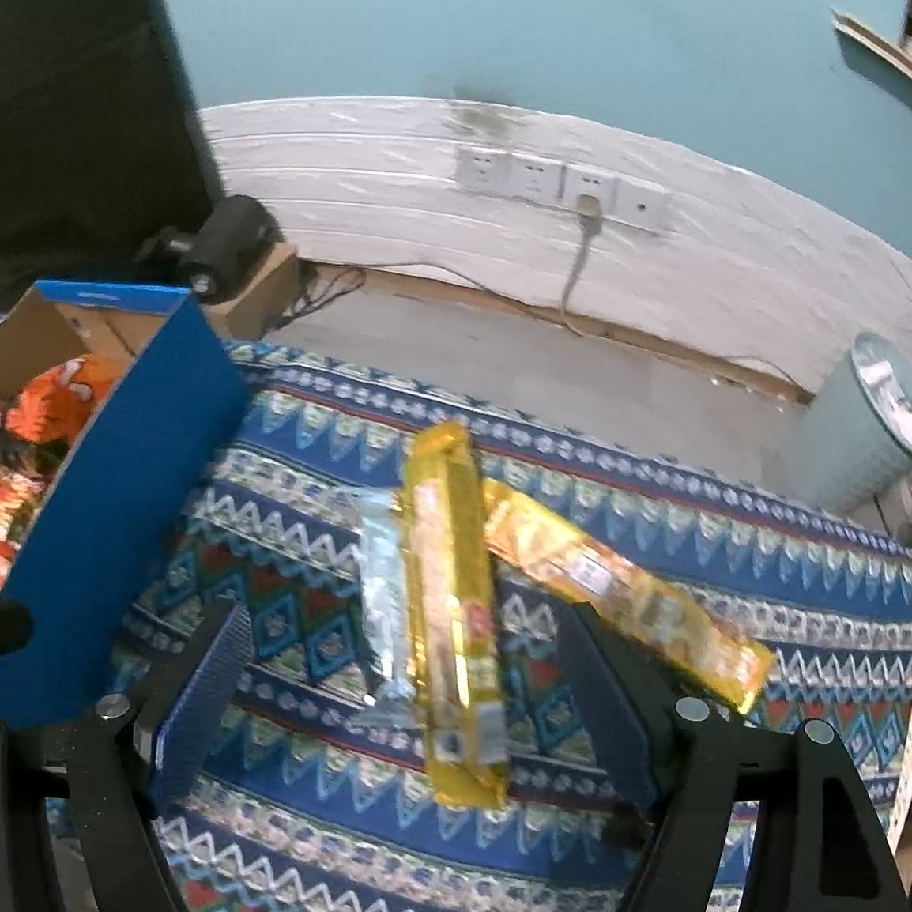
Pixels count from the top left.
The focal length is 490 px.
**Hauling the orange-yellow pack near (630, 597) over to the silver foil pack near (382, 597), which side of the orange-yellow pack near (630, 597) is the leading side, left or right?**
left

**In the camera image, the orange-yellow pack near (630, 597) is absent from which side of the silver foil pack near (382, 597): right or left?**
left

